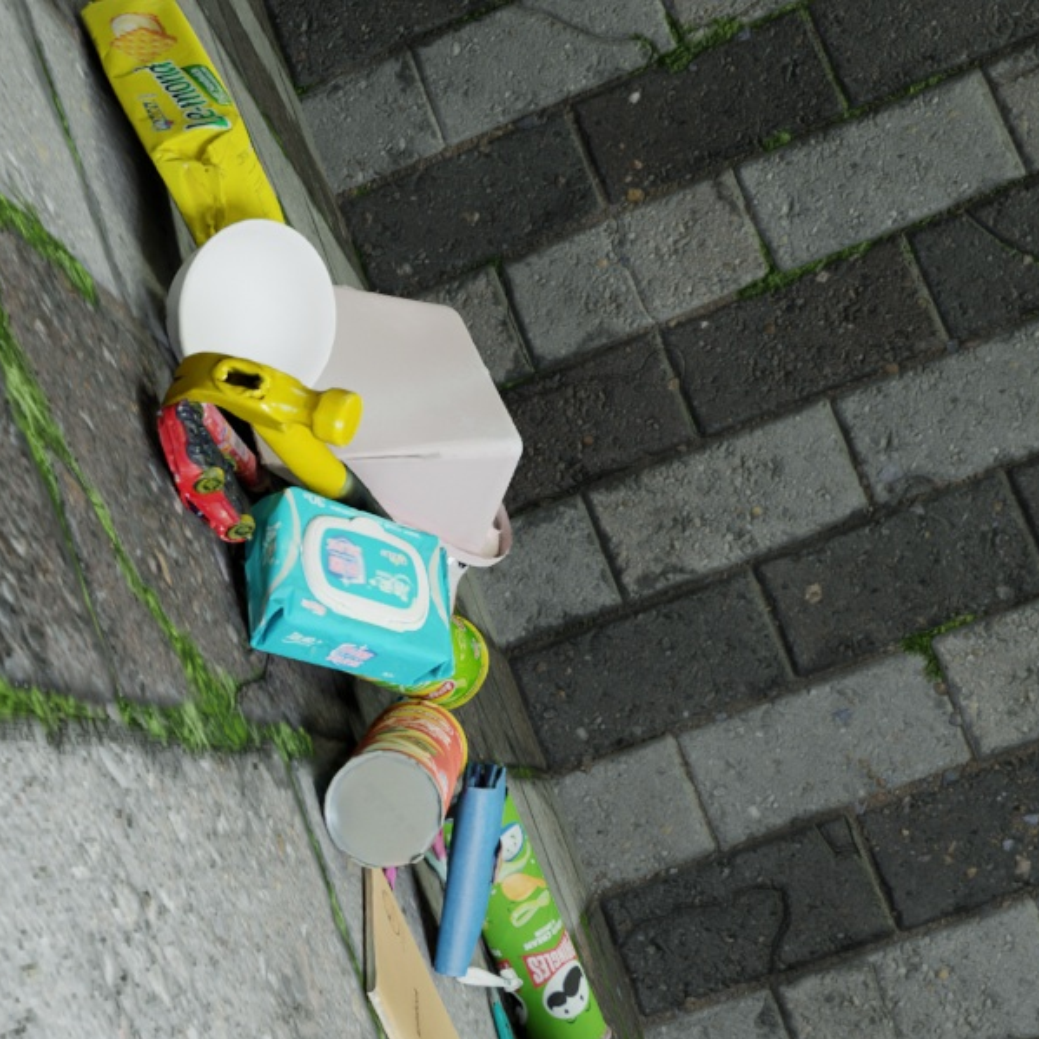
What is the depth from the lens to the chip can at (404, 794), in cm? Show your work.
Edges: (449, 711), (350, 858)
Physical size across the line of sight ~ 11.1 cm
Size in the image = sqrt((449 - 350)**2 + (858 - 711)**2) = 177 px
Focal length ~ 1590 px
Depth = focal length * physical size / size in the image = 1590 * 11.1 / 177 = 99.7 cm
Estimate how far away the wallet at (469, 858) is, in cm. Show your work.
Edges: (487, 763), (452, 977)
Physical size across the line of sight ~ 15.0 cm
Size in the image = sqrt((487 - 452)**2 + (977 - 763)**2) = 217 px
Depth = focal length * physical size / size in the image = 1590 * 15.0 / 217 = 109.9 cm
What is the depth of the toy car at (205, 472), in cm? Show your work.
Edges: (187, 401), (240, 543)
Physical size across the line of sight ~ 8.1 cm
Size in the image = sqrt((240 - 187)**2 + (543 - 401)**2) = 152 px
Depth = focal length * physical size / size in the image = 1590 * 8.1 / 152 = 84.7 cm
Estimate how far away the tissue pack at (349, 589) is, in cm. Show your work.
Edges: (246, 589), (454, 589)
Physical size across the line of sight ~ 12.0 cm
Size in the image = 454 - 246 = 208 px
Depth = focal length * physical size / size in the image = 1590 * 12.0 / 208 = 91.7 cm
